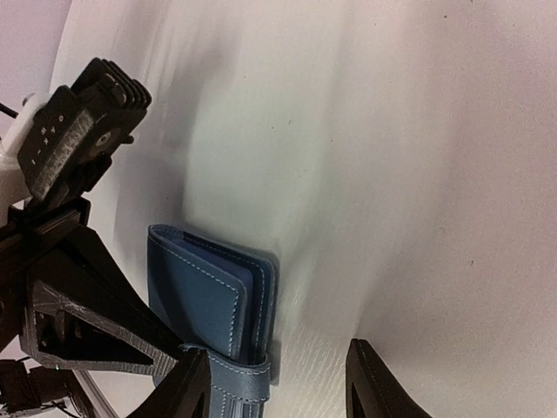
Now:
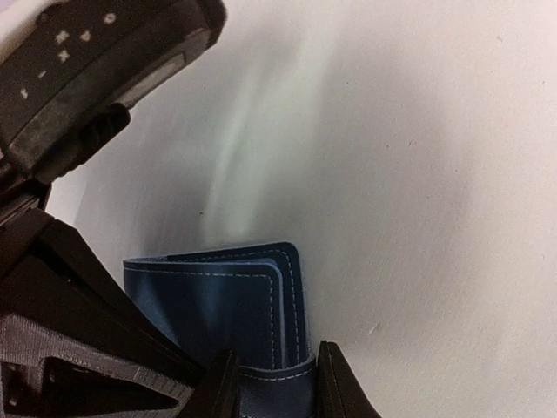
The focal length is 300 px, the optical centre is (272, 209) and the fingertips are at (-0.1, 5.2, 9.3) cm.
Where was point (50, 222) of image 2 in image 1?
[76, 229]
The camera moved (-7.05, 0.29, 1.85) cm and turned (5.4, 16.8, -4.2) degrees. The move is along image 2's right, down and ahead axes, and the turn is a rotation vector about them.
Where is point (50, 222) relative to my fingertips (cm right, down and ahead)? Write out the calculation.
Match in image 1: (76, 229)
Lens distortion: too large to triangulate
Depth ≈ 8.3 cm
Right of the camera ≈ -7.6 cm
Down from the camera ≈ 0.4 cm
Offset = (right, down, depth) - fingertips = (-7.6, 0.4, 8.3) - (-0.1, 5.2, 9.3) = (-7.5, -4.8, -1.0) cm
Between the fingers? no
